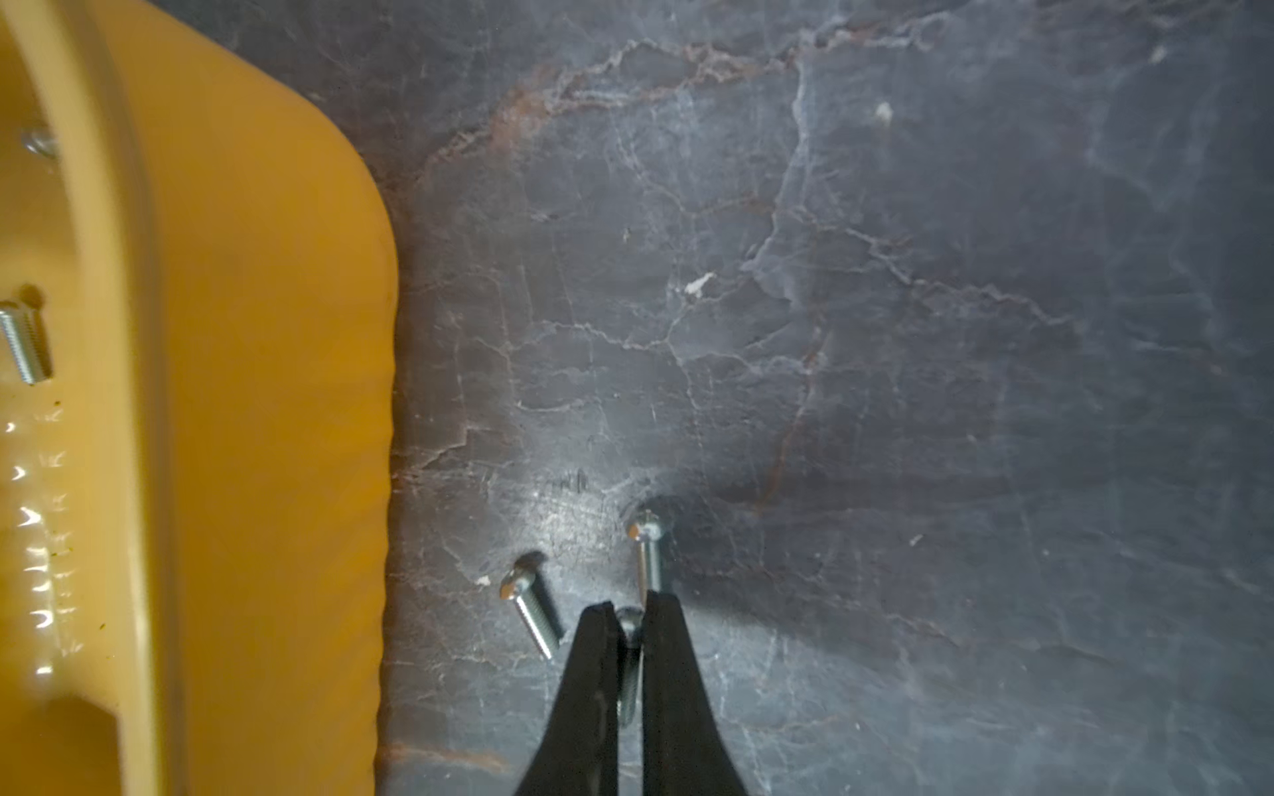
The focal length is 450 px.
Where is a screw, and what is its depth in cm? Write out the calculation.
Location: (515, 587)
Edge pixels: (512, 569), (542, 654)
Span in pixels = sqrt((542 - 512)^2 + (654 - 569)^2) = 90 px
Physical span ≈ 2.3 cm
Depth = focal length * physical span / span in pixels = 450 * 2.3 / 90 = 11.5 cm
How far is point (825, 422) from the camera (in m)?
0.100
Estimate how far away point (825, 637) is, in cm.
10.8
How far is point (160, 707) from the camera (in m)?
0.064
